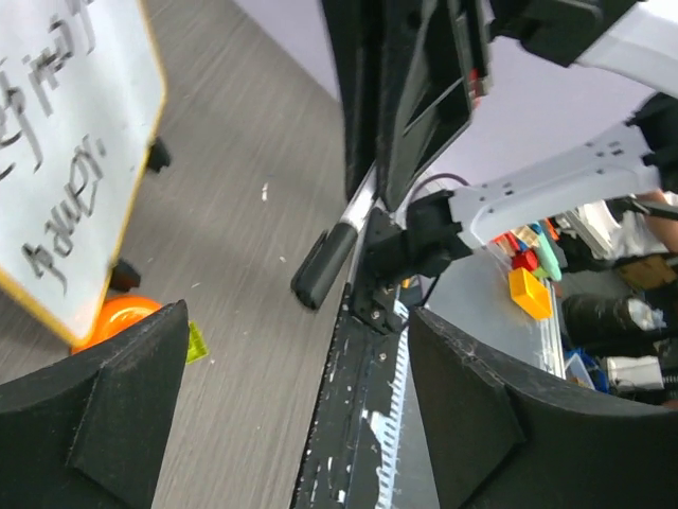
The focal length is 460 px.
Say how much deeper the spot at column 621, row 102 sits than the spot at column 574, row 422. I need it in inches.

About 26.5 inches.

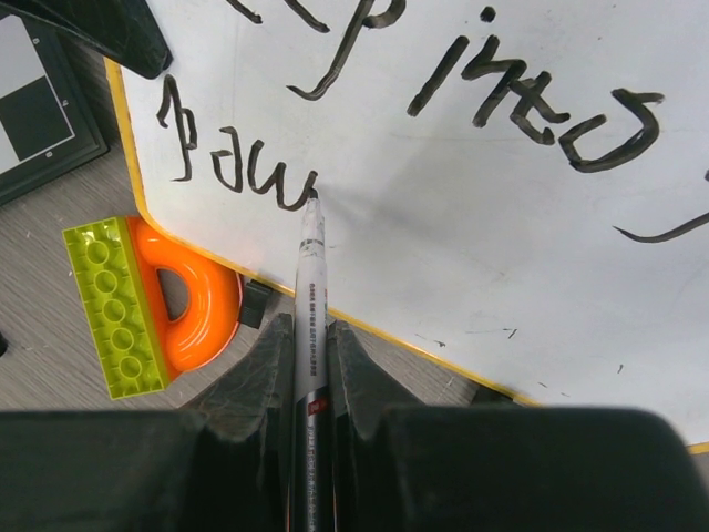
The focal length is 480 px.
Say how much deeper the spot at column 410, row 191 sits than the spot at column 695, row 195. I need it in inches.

About 1.3 inches.

